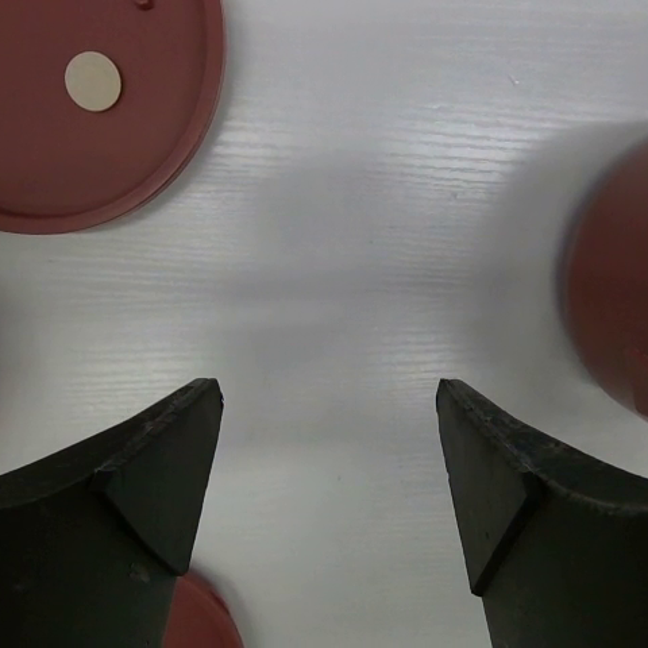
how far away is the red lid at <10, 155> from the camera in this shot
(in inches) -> 8.0
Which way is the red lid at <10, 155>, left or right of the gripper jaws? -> left
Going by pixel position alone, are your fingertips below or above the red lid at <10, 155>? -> below
